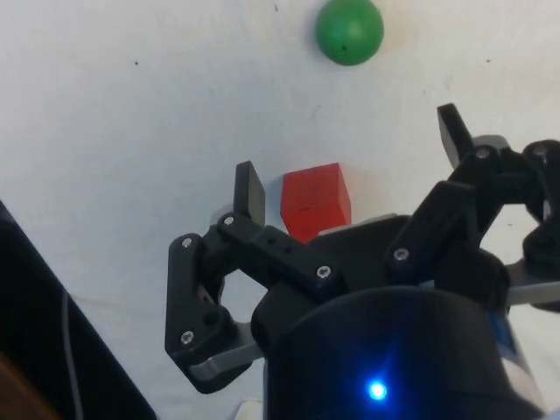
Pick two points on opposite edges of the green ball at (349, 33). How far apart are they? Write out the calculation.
True size ≈ 4.3 cm
Opposite edges: (315, 33), (383, 33)
Size in pixels = 383 - 315 = 68 px
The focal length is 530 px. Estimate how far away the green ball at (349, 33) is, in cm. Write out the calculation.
Distance = focal length · true size / size in pixels = 530 · 4.3 / 68 = 33.5 cm
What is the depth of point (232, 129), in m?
0.431
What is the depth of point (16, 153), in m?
0.465
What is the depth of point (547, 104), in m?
0.397
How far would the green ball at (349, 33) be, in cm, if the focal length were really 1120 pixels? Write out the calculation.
Distance = focal length · true size / size in pixels = 1120 · 4.3 / 68 = 70.8 cm
